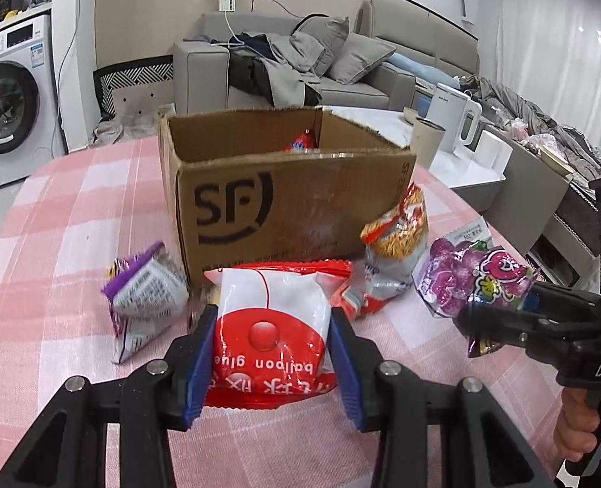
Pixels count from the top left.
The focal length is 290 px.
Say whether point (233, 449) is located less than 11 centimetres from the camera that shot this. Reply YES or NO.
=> NO.
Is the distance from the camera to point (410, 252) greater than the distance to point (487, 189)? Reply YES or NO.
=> NO.
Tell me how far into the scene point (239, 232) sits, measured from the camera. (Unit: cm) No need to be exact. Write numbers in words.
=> Twenty-five centimetres.
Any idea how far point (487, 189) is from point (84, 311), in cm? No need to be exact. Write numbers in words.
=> One hundred thirty-three centimetres.
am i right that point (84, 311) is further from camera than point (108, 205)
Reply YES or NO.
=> NO.
